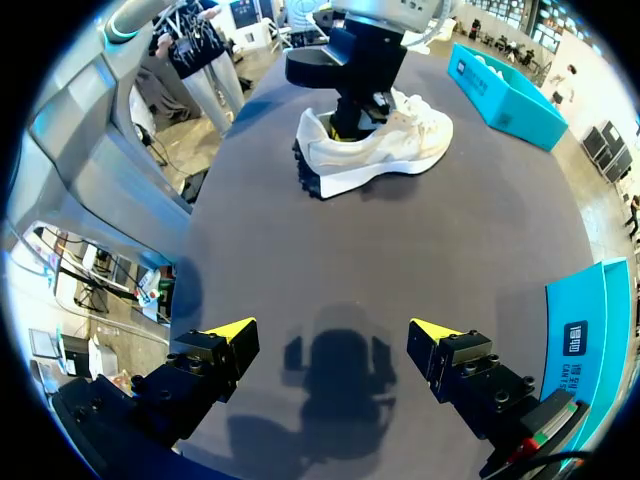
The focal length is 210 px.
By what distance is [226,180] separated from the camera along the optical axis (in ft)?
1.10

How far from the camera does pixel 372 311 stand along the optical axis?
246mm

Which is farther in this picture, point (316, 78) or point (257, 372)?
point (257, 372)

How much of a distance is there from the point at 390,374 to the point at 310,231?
0.22 metres

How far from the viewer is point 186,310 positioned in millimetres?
254

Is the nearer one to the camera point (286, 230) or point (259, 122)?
point (286, 230)

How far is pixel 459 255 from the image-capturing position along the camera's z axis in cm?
26.2

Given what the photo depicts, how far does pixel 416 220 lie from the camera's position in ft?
0.94

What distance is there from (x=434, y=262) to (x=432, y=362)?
0.21 m

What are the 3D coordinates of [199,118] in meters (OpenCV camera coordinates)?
(-1.559, -1.479, 1.730)

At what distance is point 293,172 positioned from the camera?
1.076 ft

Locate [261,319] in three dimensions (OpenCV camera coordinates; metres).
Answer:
(-0.094, 0.095, 0.249)

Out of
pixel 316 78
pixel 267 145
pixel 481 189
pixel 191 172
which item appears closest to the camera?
pixel 316 78

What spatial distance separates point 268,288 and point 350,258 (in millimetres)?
115

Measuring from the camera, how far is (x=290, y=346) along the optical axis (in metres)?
0.23

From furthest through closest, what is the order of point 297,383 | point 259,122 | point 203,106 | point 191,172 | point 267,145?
1. point 191,172
2. point 203,106
3. point 259,122
4. point 267,145
5. point 297,383

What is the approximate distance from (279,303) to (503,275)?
33.2 cm

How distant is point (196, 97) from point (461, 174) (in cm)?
167.4

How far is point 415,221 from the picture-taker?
0.28 metres

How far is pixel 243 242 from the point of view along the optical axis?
28.9 centimetres

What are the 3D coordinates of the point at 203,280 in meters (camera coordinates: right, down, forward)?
(-0.197, 0.052, 0.271)

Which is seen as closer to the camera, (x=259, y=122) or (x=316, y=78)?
(x=316, y=78)

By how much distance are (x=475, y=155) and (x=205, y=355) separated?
488 mm
